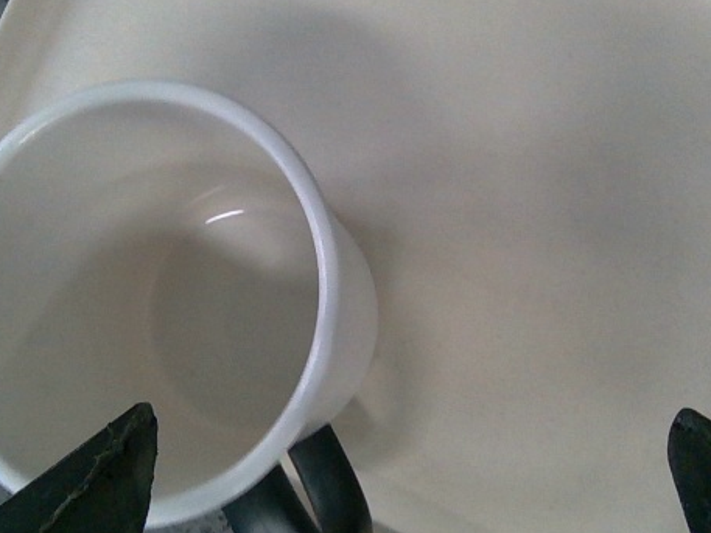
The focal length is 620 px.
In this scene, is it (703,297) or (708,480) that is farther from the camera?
(703,297)

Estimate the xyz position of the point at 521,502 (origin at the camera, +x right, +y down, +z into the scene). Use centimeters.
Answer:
(5.2, 7.4, 19.0)

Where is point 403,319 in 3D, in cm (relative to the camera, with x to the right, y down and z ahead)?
(1.6, 1.8, 20.6)

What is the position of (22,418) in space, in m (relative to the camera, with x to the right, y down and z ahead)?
(-0.077, 0.035, 0.143)

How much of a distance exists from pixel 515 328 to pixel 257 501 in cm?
10.6

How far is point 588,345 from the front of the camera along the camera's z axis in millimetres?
195

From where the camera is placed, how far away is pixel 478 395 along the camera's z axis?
19.8cm

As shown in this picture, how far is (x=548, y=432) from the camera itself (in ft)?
0.631

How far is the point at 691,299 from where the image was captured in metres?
0.192

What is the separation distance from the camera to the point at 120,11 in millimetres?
246

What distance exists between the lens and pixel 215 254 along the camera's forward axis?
22.0cm

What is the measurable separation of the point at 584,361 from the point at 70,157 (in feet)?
0.517

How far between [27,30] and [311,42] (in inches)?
4.52

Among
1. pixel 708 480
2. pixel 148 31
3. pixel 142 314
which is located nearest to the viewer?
pixel 708 480

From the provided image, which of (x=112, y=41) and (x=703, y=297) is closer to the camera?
(x=703, y=297)

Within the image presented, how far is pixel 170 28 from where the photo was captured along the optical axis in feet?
0.790

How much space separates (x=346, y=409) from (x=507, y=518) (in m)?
0.061

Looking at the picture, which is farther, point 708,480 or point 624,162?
point 624,162

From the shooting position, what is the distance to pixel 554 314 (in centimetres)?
19.8

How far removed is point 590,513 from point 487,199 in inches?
4.12

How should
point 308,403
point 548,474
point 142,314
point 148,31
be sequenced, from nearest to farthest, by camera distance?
1. point 308,403
2. point 548,474
3. point 142,314
4. point 148,31

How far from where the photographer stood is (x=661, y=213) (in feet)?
0.651

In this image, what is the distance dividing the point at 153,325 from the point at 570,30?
0.177 meters
